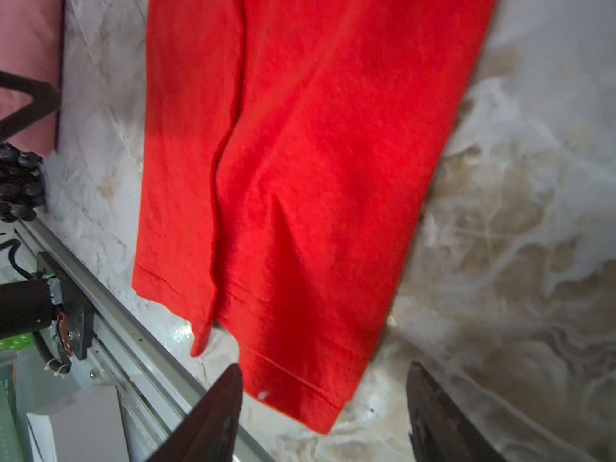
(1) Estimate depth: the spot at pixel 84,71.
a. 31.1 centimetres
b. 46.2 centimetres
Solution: a. 31.1 centimetres
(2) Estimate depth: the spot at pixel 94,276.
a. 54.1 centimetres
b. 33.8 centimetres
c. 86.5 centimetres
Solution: b. 33.8 centimetres
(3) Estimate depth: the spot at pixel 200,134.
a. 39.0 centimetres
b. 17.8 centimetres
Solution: b. 17.8 centimetres
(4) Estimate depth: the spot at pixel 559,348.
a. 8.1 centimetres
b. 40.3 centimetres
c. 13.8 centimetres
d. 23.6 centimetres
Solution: a. 8.1 centimetres
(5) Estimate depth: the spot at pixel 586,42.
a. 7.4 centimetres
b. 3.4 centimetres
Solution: a. 7.4 centimetres
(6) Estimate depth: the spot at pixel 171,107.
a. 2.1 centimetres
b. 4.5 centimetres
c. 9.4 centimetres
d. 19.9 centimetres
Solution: d. 19.9 centimetres
